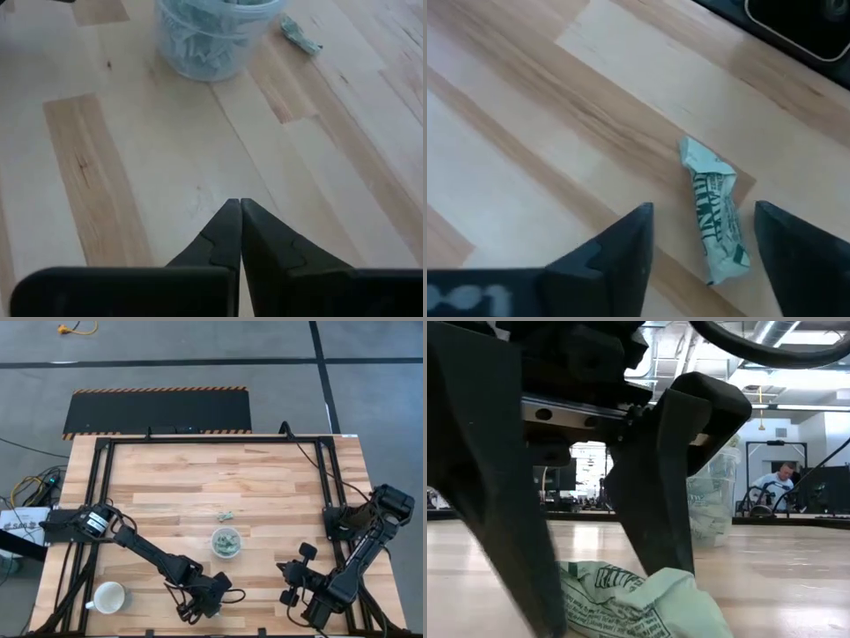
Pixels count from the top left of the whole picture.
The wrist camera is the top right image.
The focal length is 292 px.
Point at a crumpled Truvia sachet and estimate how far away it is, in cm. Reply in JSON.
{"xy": [715, 223], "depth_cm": 9.6}
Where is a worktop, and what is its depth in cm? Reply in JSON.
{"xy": [526, 135], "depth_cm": 12.4}
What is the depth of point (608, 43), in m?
0.132
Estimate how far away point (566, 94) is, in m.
0.128
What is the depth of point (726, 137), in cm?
11.9
